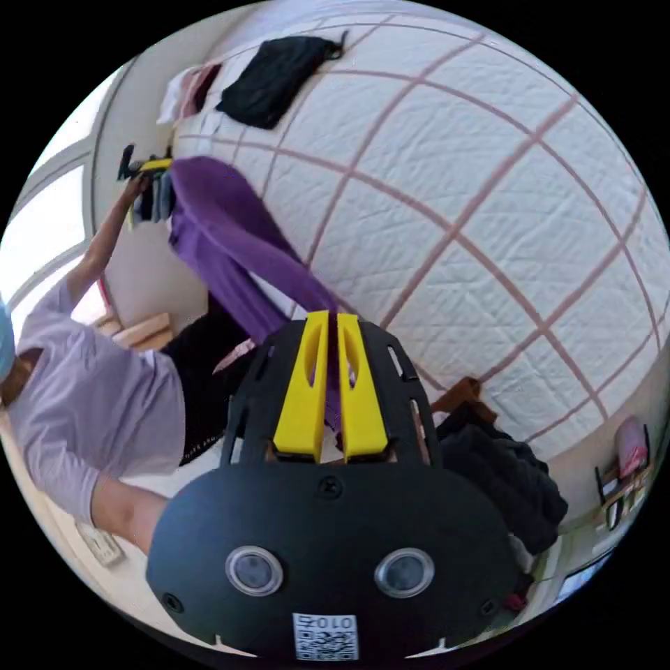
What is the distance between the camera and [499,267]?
6.82 inches

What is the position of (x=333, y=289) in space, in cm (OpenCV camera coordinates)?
(-0.3, -9.8, 36.5)

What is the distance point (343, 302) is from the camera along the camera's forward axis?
36.1 cm

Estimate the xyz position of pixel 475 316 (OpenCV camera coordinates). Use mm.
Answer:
(181, -32, 213)

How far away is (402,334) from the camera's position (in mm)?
290

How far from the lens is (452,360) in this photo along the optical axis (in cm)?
25.5

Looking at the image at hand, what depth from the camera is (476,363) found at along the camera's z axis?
235mm

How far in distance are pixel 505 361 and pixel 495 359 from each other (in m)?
0.017

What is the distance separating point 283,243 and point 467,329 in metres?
0.388

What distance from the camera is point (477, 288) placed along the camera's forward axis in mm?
199

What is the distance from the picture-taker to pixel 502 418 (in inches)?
9.26

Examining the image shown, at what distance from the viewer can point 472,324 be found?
8.64 inches

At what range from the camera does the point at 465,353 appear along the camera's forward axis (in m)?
0.240

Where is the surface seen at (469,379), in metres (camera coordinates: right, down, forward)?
(0.197, 0.056, 0.245)
